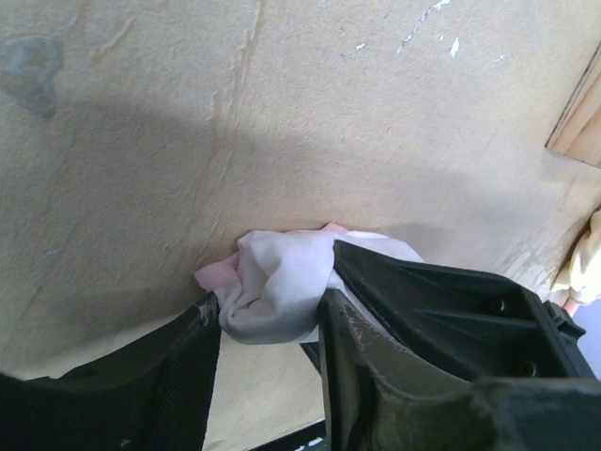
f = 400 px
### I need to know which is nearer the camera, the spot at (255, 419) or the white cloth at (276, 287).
white cloth at (276, 287)

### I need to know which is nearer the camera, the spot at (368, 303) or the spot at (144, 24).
spot at (144, 24)

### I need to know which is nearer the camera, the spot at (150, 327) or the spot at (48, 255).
spot at (48, 255)

